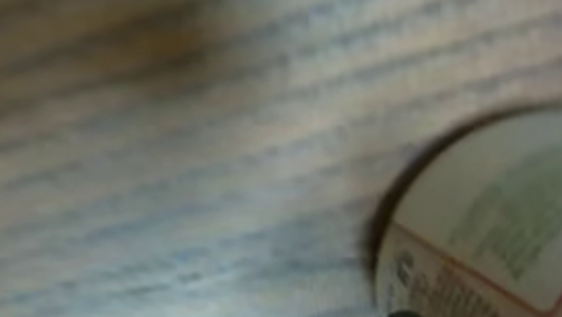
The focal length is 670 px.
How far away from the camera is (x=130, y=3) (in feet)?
0.393

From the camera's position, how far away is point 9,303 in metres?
0.131

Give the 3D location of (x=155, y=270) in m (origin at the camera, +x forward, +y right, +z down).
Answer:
(0.136, -0.026, 0.023)

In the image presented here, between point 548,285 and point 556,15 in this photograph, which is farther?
point 556,15

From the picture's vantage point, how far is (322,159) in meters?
0.137

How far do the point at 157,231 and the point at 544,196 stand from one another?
0.069 metres

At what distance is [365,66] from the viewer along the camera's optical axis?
0.133m

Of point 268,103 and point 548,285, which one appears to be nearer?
point 548,285

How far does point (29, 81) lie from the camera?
0.393ft

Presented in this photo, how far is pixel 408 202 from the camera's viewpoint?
0.444 feet

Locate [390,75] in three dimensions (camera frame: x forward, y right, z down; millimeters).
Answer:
(135, 21, -17)

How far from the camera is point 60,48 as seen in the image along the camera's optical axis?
0.392 ft

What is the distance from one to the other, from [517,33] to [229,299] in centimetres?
7.8

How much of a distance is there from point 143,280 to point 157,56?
0.046m

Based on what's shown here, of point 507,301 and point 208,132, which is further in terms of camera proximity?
point 208,132

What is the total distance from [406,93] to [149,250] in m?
0.060

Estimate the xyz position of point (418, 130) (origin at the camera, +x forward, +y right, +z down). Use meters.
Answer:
(0.140, 0.027, -0.006)

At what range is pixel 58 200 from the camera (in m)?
0.128

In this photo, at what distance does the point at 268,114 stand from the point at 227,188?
17 mm

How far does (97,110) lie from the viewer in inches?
4.89
